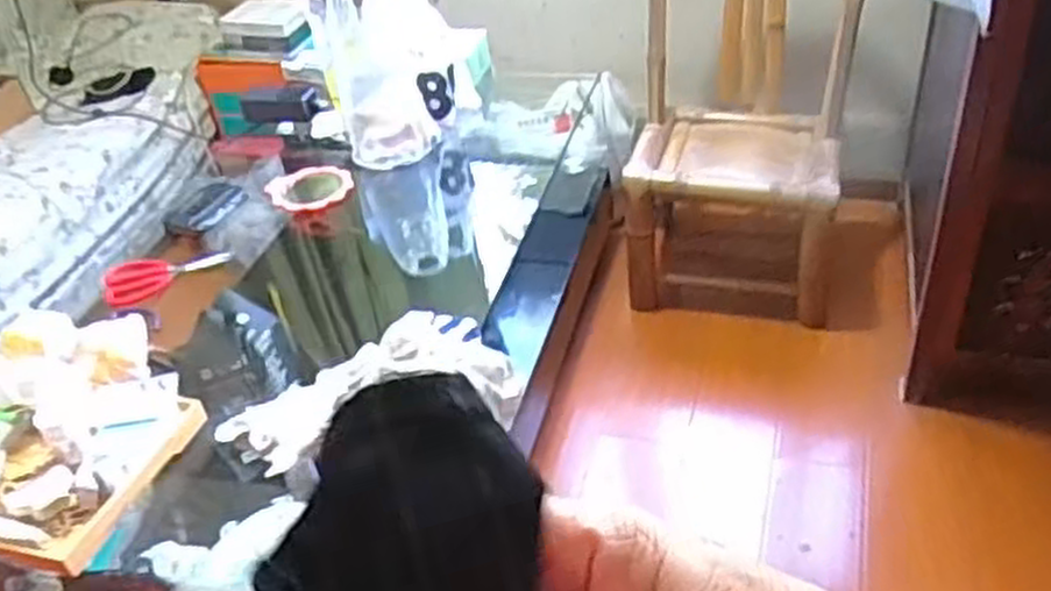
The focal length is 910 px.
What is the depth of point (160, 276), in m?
1.319
